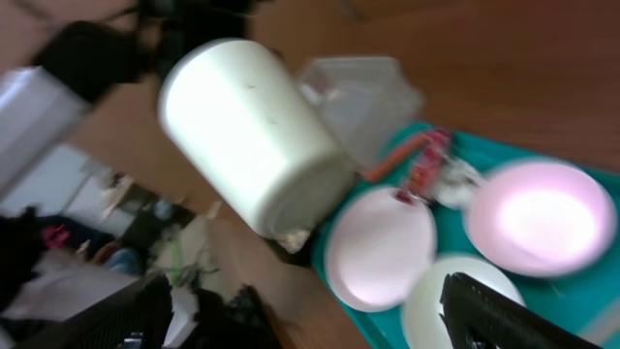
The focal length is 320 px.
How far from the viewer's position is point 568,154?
357 mm

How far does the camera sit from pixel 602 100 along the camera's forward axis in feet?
1.187

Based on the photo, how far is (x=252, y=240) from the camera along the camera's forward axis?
762 millimetres

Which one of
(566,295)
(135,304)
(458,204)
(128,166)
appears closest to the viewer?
(135,304)

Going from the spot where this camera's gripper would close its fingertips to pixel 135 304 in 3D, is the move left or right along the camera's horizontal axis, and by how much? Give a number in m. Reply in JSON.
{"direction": "left", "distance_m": 0.041}

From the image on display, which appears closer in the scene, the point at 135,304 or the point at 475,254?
the point at 135,304

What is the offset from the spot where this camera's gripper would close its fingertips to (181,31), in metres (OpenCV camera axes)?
(-0.088, -0.134, 0.124)

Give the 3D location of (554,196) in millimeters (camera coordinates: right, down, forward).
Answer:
(265, 25, 334)

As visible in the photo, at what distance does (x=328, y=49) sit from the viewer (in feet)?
3.389

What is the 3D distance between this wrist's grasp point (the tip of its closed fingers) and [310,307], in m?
0.464

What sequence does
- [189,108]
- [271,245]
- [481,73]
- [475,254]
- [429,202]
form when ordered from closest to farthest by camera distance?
[189,108], [475,254], [429,202], [481,73], [271,245]

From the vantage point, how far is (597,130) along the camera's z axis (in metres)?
0.349

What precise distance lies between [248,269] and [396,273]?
1.281 feet

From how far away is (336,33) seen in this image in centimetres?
103.2

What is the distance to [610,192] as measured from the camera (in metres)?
0.309

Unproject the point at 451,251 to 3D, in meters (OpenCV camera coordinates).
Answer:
(0.182, 0.099, 0.394)

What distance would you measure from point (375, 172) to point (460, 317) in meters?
0.456

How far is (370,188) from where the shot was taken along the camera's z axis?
1.809 feet

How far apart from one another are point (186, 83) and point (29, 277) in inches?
12.96

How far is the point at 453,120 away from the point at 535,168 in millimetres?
191

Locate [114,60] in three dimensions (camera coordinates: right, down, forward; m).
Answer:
(-0.164, -0.096, 0.266)

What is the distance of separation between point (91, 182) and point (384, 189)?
3.377 m

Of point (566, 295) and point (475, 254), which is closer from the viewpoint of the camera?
point (566, 295)

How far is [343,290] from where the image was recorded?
18.16 inches

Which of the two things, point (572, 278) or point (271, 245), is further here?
point (271, 245)

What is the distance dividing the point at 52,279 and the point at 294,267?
0.369m

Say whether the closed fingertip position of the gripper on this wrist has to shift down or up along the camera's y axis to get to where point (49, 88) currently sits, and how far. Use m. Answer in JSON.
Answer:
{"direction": "up", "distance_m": 0.106}
